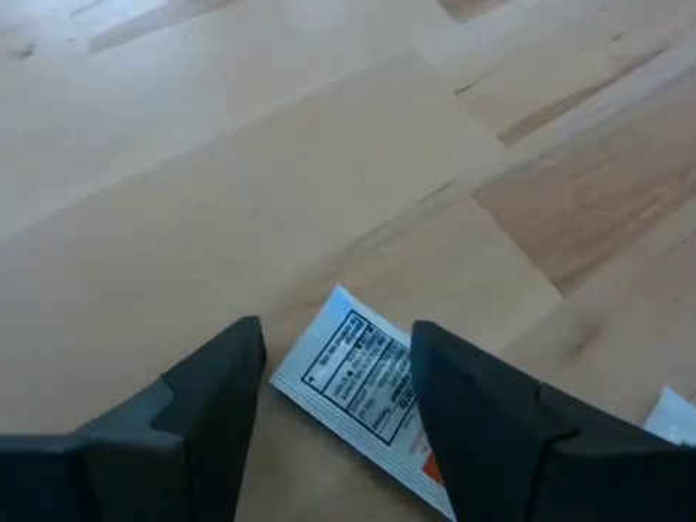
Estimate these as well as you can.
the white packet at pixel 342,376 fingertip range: 12 millimetres
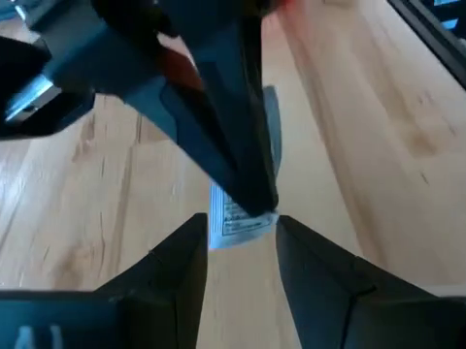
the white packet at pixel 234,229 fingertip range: 8 millimetres
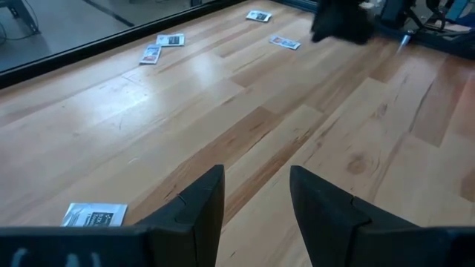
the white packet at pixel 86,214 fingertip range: 207 millimetres
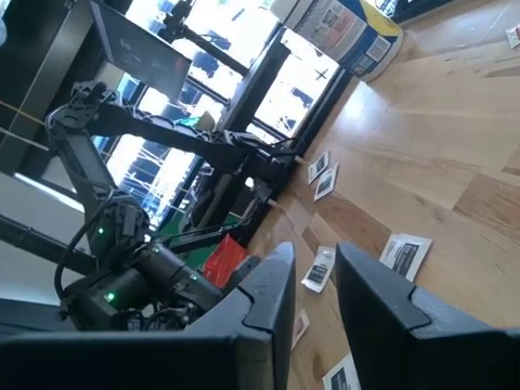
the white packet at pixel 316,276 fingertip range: 335 millimetres
